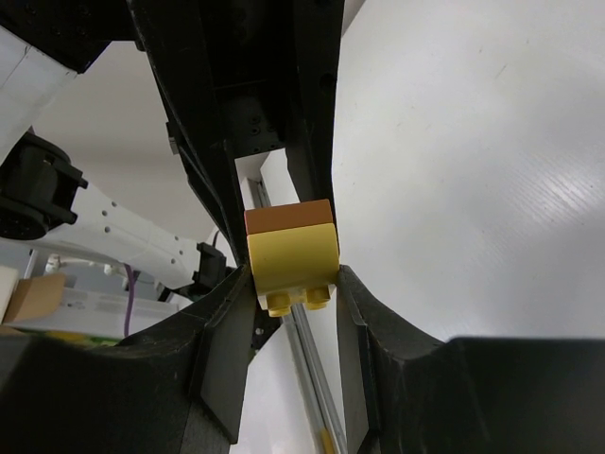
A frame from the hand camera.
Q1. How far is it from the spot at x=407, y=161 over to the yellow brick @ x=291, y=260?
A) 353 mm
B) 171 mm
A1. A

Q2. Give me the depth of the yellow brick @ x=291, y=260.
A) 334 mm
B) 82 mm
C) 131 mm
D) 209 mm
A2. C

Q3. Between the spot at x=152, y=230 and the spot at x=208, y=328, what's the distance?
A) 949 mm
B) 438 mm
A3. B

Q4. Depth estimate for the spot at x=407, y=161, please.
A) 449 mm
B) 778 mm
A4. A

